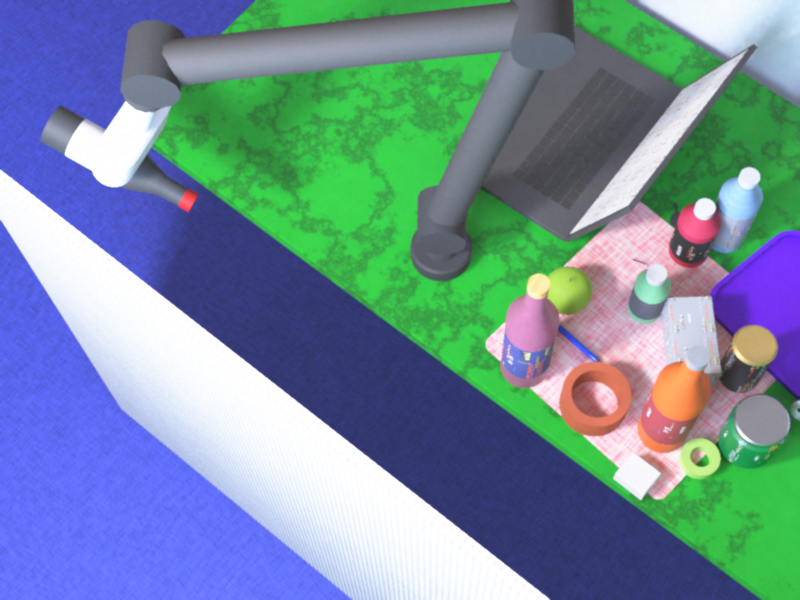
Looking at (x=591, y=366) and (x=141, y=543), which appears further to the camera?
(x=141, y=543)

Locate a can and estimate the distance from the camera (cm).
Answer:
(747, 358), 192.3 cm

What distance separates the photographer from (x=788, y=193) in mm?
2173

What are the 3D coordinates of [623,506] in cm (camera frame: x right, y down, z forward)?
(48.5, 44.8, 285.3)

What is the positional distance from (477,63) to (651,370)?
0.630m

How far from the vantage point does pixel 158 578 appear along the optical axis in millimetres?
2810

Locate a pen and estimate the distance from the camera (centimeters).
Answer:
(578, 344), 205.9 centimeters

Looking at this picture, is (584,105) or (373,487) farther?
(584,105)

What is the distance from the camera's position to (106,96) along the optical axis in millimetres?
3317

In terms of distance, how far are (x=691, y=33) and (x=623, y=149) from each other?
0.296 metres

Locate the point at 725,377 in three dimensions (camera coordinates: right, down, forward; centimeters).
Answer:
(49.7, 11.8, 200.7)

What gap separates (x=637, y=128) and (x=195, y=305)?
4.144ft

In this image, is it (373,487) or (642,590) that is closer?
(373,487)

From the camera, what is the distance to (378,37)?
5.187ft

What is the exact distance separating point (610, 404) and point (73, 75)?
1.899 metres

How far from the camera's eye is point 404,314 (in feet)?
6.882

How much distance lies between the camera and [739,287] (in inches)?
82.71

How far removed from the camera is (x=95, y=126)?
73.94 inches

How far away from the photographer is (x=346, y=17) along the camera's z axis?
233.8 cm
